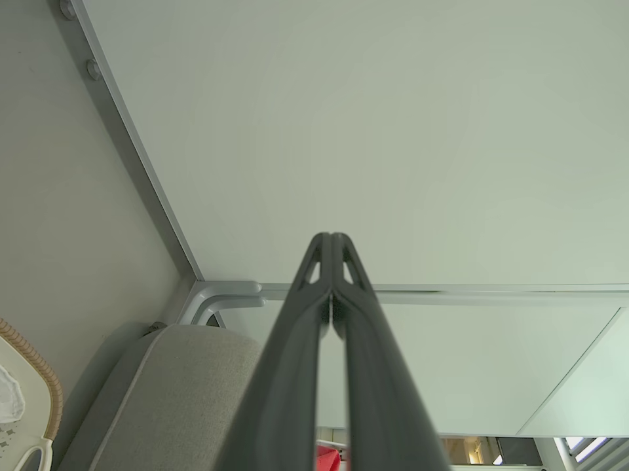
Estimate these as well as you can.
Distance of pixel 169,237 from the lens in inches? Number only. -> 34.2
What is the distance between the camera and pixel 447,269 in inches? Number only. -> 30.5
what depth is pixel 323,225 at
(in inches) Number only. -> 28.3
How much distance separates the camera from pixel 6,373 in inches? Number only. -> 14.2
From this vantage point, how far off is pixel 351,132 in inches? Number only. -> 22.5
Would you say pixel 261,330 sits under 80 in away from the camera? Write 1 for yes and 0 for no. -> 1
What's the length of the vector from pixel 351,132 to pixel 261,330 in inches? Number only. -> 27.9
